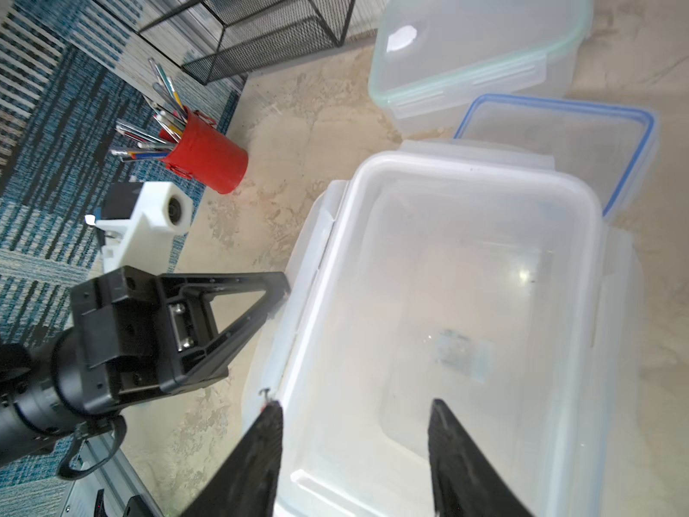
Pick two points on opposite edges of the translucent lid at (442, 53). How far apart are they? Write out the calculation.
Physical span ≈ 18.1 cm
Edges: (374, 53), (560, 53)
Span in pixels = 560 − 374 = 186 px
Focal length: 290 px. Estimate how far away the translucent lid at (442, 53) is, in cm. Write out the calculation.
Distance = focal length × physical span ÷ span in pixels = 290 × 18.1 ÷ 186 = 28.2 cm
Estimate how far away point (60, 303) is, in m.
0.515
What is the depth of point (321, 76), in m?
0.514
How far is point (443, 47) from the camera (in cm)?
28.2
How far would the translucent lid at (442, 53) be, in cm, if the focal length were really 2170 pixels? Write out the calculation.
Distance = focal length × physical span ÷ span in pixels = 2170 × 18.1 ÷ 186 = 211.2 cm
